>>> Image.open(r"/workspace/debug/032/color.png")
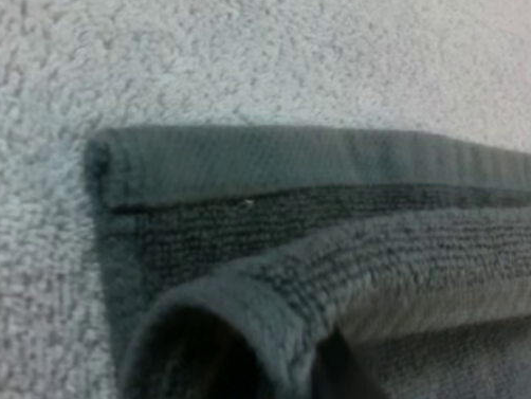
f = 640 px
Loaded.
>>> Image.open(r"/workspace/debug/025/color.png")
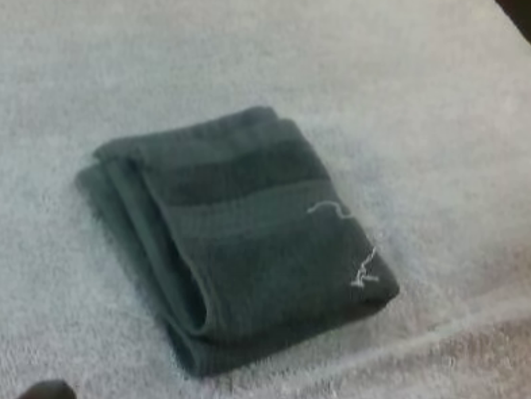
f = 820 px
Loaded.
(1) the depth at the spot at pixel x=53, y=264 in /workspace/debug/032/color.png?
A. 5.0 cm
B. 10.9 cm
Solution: B
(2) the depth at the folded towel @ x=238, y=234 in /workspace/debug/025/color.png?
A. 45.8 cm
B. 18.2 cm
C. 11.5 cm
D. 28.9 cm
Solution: A
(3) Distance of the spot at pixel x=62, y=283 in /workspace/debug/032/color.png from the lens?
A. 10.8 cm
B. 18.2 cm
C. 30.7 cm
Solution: A
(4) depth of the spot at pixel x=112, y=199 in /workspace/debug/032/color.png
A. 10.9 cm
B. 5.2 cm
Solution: A
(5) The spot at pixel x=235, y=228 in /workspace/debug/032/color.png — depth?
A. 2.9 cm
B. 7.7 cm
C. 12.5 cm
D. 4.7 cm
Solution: C
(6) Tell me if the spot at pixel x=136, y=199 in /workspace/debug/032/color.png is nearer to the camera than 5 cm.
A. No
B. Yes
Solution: A
